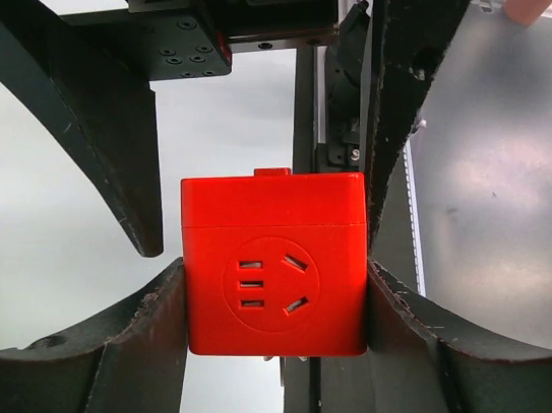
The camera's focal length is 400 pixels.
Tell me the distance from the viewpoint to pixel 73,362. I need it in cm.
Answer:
6.0 centimetres
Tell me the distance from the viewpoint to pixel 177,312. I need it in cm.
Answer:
11.6 centimetres
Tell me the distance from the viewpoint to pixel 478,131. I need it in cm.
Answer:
57.1 centimetres
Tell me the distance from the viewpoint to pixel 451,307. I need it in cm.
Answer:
45.5 centimetres
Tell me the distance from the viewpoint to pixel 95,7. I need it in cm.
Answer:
55.6 centimetres
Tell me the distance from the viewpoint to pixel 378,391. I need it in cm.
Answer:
12.2 centimetres
